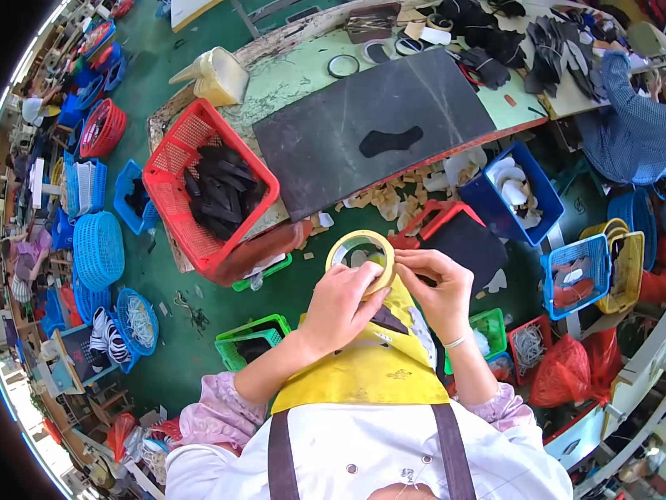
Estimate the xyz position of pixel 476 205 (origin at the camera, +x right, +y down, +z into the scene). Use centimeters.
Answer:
(74.0, -23.0, 116.6)

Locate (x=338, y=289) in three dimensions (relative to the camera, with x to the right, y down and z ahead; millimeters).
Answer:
(5, 44, 283)

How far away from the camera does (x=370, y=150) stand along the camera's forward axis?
1.894 feet

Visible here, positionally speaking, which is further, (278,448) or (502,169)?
(502,169)

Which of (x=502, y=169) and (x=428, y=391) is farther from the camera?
(x=502, y=169)

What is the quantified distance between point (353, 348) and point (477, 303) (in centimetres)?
131.1

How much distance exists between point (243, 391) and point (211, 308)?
1.463 meters

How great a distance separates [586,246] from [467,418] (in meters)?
1.494

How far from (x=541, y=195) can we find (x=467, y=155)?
1.604ft

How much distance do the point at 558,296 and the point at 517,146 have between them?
81.3cm

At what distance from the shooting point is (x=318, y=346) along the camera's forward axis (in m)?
0.285

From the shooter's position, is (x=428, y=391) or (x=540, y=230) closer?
(x=428, y=391)

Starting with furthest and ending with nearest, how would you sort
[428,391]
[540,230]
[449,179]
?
[449,179], [540,230], [428,391]

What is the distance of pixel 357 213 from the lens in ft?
4.454

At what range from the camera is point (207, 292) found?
5.073 ft

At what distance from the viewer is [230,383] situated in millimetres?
297

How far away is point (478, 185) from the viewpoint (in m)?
0.976

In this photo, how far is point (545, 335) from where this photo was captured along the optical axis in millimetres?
1126

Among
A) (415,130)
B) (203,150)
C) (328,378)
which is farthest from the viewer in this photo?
(203,150)

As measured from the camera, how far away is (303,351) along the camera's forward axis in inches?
11.21

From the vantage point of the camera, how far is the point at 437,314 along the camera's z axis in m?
0.275

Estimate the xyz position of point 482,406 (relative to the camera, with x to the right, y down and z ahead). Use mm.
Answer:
(211, 238, 280)

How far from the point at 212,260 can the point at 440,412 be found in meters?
0.549
